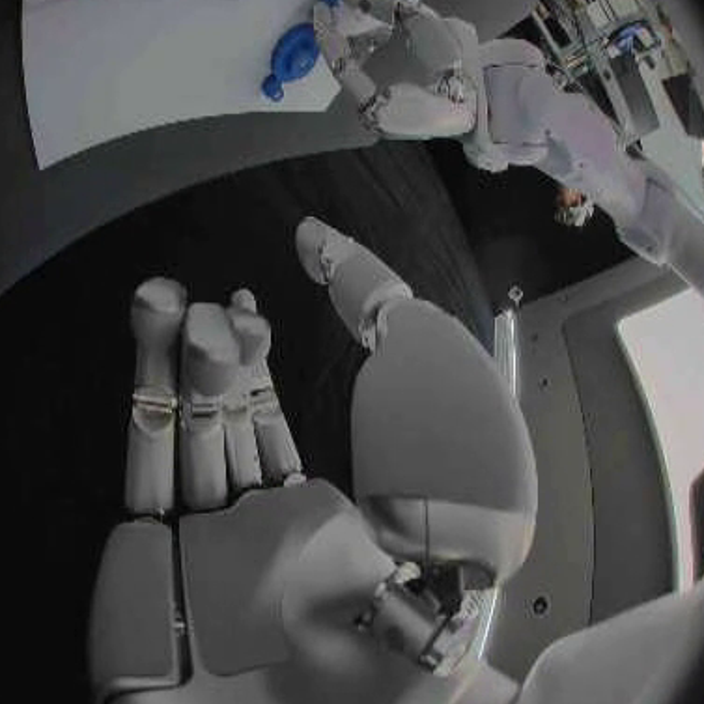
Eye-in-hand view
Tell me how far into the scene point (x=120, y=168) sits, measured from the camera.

14.5 cm.

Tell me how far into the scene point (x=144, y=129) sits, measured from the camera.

13.7 cm.

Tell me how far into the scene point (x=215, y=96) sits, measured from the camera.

16.8 cm.

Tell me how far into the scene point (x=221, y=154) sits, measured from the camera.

26.3 cm.

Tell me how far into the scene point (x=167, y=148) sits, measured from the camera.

17.9 cm.

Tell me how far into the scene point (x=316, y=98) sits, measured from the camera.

29.7 cm.

